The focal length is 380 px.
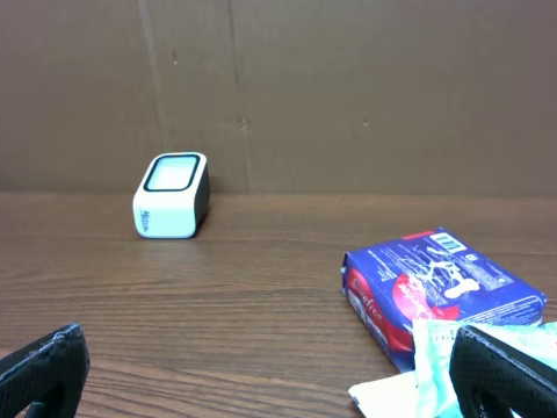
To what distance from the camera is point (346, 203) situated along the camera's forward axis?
23.39 inches

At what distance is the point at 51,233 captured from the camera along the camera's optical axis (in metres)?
0.566

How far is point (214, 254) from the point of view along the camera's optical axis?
481 mm

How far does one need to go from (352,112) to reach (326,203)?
146mm

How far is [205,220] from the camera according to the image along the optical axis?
574mm

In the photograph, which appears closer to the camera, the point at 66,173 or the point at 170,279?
the point at 170,279

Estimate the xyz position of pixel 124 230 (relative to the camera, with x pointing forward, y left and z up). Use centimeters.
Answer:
(55.8, 23.1, -3.2)

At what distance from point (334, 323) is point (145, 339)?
180 mm

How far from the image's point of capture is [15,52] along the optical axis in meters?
0.639

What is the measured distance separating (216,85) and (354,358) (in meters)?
0.456

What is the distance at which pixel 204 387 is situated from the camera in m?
0.300

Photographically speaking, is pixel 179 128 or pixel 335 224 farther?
pixel 179 128

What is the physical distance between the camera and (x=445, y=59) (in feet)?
1.711

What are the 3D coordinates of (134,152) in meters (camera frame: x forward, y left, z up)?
(0.677, 0.264, 0.103)

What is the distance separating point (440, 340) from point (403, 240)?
0.434 feet

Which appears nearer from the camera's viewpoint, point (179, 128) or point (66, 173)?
point (179, 128)

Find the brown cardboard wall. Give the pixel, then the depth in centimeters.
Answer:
[364, 94], 56.1 centimeters

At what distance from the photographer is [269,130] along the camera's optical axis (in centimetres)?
61.2
